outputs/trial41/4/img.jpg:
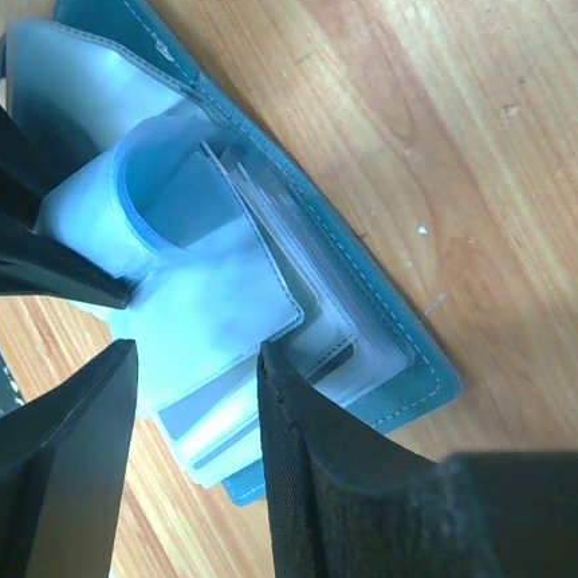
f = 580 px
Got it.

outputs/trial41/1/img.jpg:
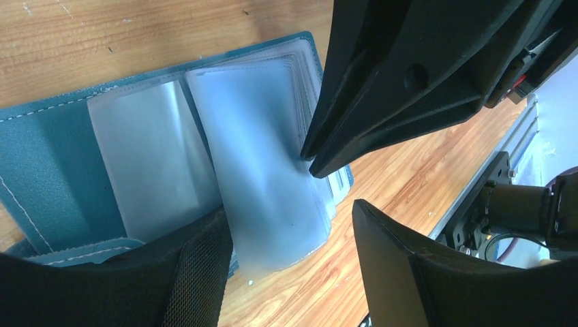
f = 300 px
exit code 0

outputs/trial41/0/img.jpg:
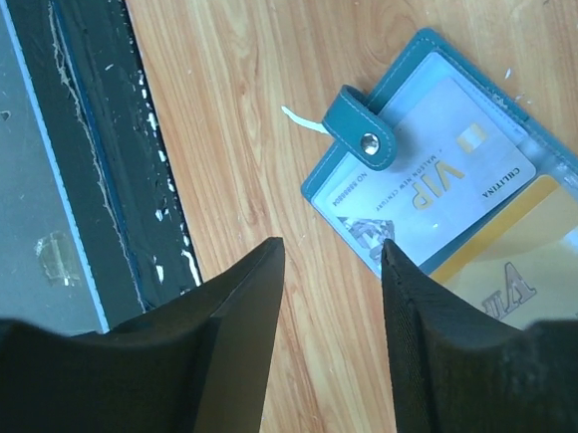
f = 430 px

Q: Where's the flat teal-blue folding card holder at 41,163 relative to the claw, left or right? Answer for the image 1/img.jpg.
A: Left, as far as I can tell.
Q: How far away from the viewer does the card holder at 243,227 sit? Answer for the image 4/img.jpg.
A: Around 0.150 meters.
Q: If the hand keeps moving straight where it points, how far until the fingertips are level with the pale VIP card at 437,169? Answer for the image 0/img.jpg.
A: The pale VIP card at 437,169: 0.045 meters.
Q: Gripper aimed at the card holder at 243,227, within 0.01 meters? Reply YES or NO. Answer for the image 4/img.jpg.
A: NO.
